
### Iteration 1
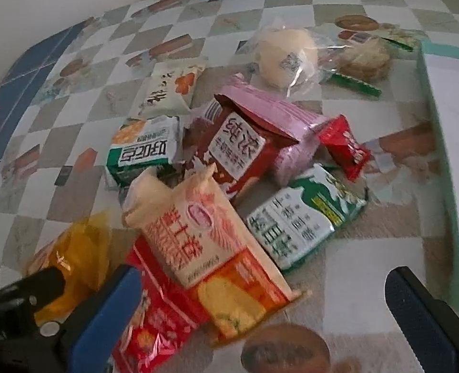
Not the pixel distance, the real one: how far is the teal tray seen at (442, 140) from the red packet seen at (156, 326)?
0.211 meters.
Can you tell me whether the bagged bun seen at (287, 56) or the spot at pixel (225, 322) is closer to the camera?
The spot at pixel (225, 322).

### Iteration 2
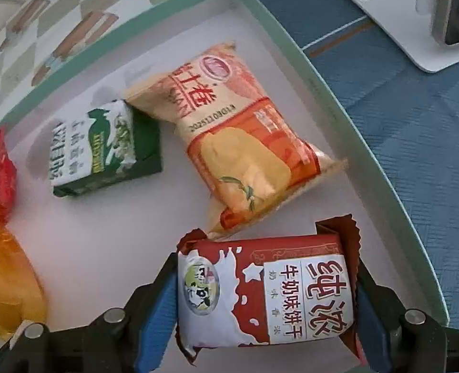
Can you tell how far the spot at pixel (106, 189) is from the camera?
0.167 meters.

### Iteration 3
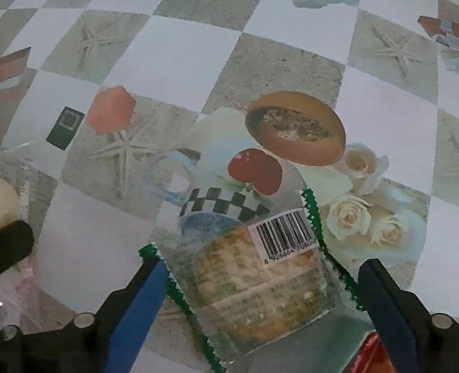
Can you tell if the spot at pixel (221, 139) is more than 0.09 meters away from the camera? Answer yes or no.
Yes.
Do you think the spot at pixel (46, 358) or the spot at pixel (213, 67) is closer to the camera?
The spot at pixel (46, 358).
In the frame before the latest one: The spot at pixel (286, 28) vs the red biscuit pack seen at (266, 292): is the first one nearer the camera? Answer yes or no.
No.

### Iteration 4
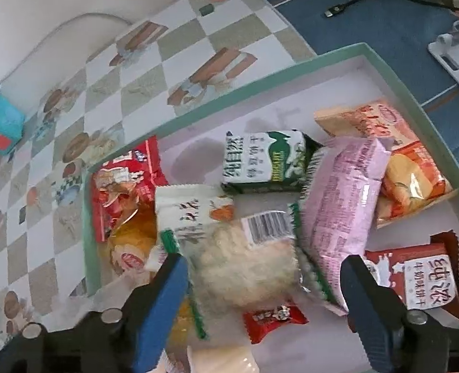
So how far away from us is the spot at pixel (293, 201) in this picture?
0.209 meters.
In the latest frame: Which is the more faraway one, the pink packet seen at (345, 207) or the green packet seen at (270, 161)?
The green packet.
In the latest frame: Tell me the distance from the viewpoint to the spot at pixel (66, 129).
0.374 meters.
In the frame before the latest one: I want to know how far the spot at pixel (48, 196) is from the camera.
0.145 meters.
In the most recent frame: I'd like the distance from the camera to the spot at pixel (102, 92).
0.371 meters.
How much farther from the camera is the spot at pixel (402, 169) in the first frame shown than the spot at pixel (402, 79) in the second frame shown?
0.043 meters.
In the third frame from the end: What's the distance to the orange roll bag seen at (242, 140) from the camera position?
0.113 meters.
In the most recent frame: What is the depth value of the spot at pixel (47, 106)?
0.437 meters.
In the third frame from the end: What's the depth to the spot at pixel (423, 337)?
0.058 meters.
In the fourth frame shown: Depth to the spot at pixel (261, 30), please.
0.300 meters.
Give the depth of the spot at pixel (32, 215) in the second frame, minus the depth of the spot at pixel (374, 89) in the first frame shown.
-0.036 meters.
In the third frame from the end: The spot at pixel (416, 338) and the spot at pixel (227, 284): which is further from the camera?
The spot at pixel (227, 284).
